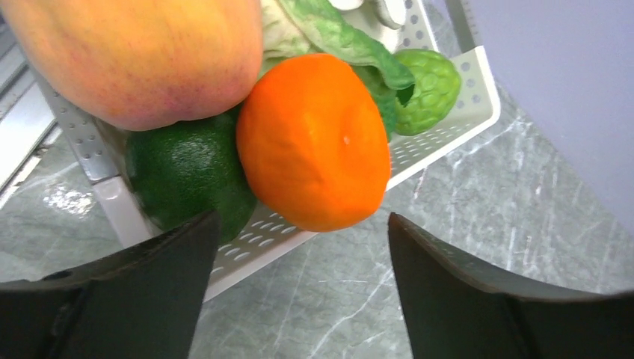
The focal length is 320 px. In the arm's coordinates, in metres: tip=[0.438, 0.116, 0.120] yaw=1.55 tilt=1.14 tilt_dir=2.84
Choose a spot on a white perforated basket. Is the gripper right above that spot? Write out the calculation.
White perforated basket: pixel (269, 237)
Going straight down, the gripper lands at: (303, 219)
Offset right in the picture ≈ 0.000 m
Offset up in the picture ≈ -0.008 m
Picture right, in the arm's axes = (cos(yaw), sin(yaw)) = (cos(1.55), sin(1.55)) = (0.021, 1.000)
Picture up, in the arm's axes = (-sin(yaw), cos(yaw)) = (-1.000, 0.021)
Move = offset right · picture right + offset up · picture up = 0.000 · (0.021, 1.000) + (-0.008) · (-1.000, 0.021) = (0.008, 0.000) m
Goal = tip + move = (0.438, 0.116) + (0.008, 0.000) = (0.446, 0.116) m
Length of the move = √(0.008² + 0.000²) = 0.008 m
Lined up (within 0.02 m)? 0.008 < 0.02, so yes
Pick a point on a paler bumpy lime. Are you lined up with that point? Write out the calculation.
Paler bumpy lime: pixel (439, 80)
Going straight down, the gripper lands at: (303, 219)
Offset right in the picture ≈ 0.131 m
Offset up in the picture ≈ 0.115 m
Picture right, in the arm's axes = (cos(yaw), sin(yaw)) = (cos(1.55), sin(1.55)) = (0.021, 1.000)
Picture up, in the arm's axes = (-sin(yaw), cos(yaw)) = (-1.000, 0.021)
Move = offset right · picture right + offset up · picture up = 0.131 · (0.021, 1.000) + 0.115 · (-1.000, 0.021) = (-0.112, 0.133) m
Goal = tip + move = (0.438, 0.116) + (-0.112, 0.133) = (0.326, 0.249) m
Length of the move = √((-0.112)² + 0.133²) = 0.174 m
Lined up (within 0.02 m)? 0.174 ≥ 0.02, so no
